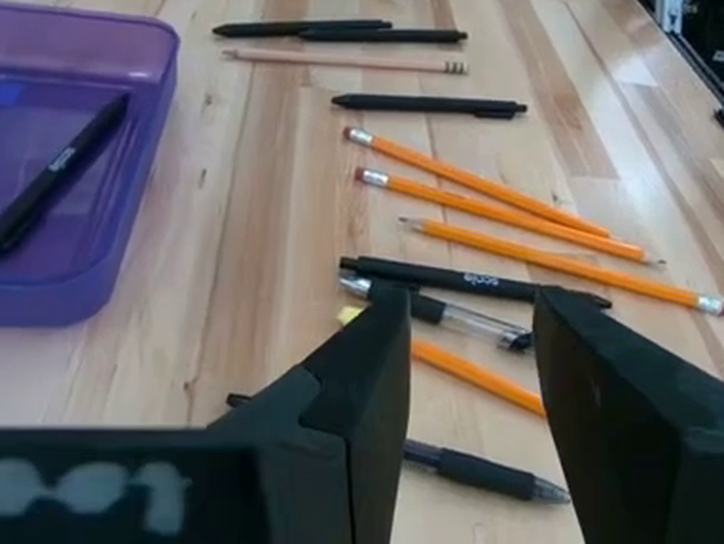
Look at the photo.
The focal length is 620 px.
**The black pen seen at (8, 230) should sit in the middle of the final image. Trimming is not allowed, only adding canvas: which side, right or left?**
Left

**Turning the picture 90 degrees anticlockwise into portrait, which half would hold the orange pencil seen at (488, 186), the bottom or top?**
Top

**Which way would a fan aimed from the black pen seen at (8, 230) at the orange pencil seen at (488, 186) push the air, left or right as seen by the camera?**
Right

